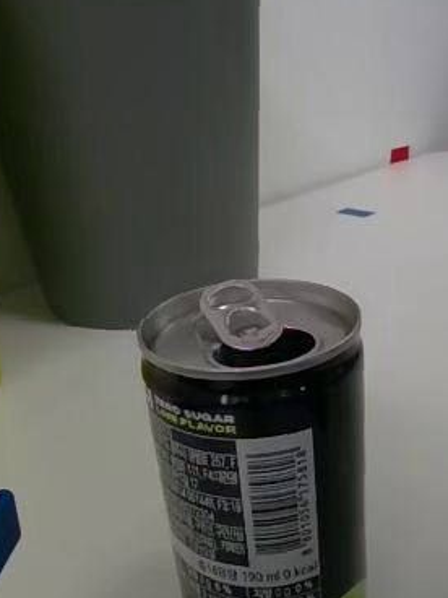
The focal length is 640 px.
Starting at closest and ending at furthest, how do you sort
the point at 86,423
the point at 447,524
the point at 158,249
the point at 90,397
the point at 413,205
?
the point at 447,524 → the point at 86,423 → the point at 90,397 → the point at 158,249 → the point at 413,205

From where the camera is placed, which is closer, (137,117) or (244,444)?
(244,444)

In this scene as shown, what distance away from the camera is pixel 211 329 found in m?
0.15

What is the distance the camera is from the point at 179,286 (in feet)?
1.34

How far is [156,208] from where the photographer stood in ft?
1.27

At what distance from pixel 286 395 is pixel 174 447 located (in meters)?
0.03

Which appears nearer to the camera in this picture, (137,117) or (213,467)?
(213,467)

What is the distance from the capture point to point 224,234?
0.42 meters

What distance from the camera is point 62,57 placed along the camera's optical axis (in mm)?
345

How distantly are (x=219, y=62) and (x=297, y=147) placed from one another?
349 millimetres

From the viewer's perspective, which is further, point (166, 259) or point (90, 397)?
point (166, 259)

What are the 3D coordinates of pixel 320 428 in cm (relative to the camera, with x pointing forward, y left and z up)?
(13.2, -2.0, -2.7)

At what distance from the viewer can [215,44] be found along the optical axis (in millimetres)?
365

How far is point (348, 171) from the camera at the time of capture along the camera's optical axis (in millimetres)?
779

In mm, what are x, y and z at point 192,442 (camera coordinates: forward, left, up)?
(135, 7, -30)

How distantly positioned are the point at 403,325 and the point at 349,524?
0.25 m

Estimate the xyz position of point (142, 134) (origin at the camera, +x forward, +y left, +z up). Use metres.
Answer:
(0.365, 0.046, 0.093)

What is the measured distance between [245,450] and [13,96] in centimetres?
30.5

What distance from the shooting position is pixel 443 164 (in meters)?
0.80

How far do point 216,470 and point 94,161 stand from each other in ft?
0.89

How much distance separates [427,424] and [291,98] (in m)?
0.49

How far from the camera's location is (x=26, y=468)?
28.4cm

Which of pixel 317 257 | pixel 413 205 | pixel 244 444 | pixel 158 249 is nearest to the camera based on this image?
pixel 244 444
